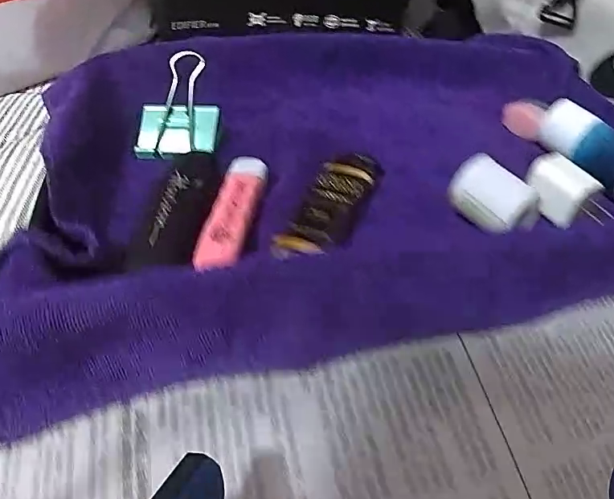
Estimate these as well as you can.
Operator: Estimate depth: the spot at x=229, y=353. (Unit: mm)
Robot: around 152 mm
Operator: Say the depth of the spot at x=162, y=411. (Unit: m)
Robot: around 0.146 m
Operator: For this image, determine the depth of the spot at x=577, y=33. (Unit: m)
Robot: around 0.316 m
